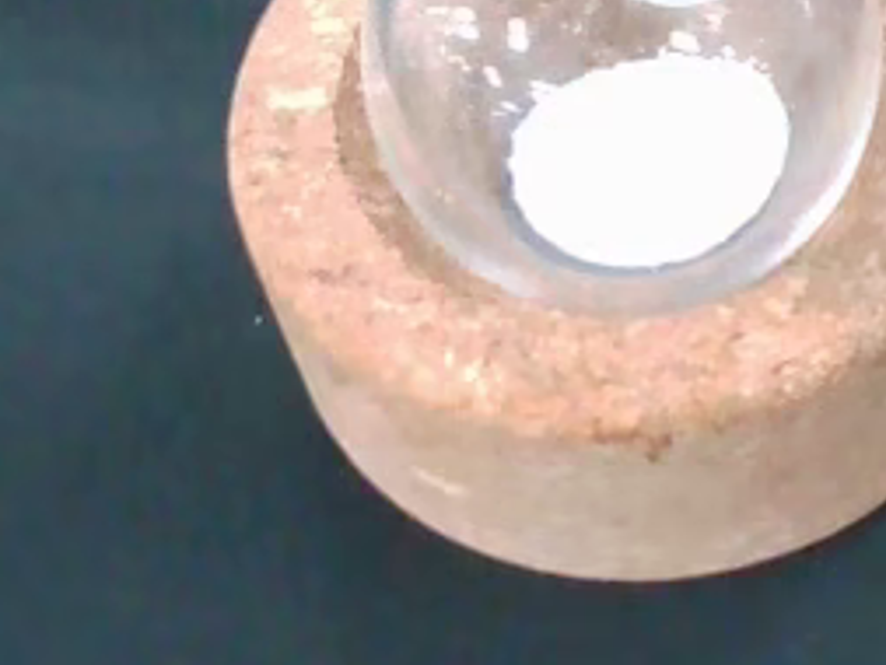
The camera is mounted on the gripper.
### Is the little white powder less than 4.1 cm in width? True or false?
True.

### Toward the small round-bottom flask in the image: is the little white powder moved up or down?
Up.

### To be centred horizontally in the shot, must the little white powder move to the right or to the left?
Left.

